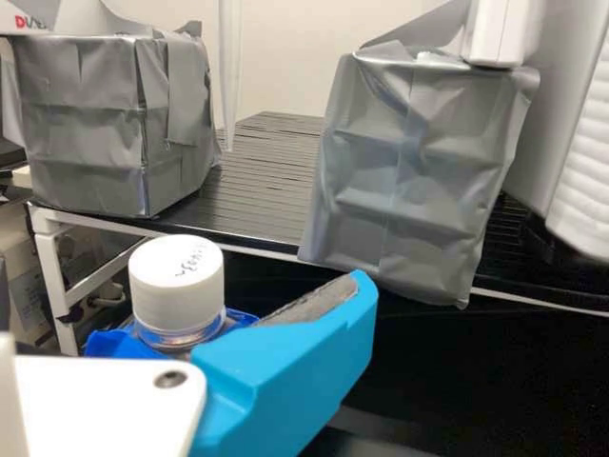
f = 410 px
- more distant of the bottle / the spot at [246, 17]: The spot at [246, 17].
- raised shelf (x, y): [267, 182]
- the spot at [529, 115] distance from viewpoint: 229 millimetres.
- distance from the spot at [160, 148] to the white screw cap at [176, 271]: 133 millimetres.
